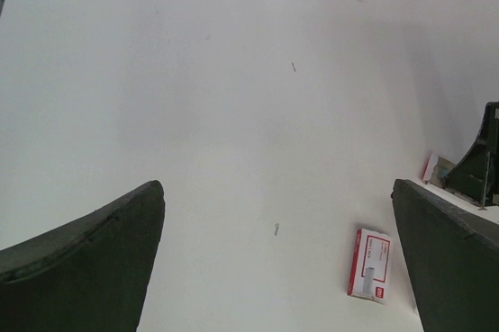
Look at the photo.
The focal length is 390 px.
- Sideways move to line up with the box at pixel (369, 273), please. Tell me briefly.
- Probably 8.8 cm to the right.
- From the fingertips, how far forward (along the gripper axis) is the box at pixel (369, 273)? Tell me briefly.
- Roughly 6.4 cm ahead of the tips.
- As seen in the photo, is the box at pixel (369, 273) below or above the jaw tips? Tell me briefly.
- In the photo, the box at pixel (369, 273) is below the jaw tips.
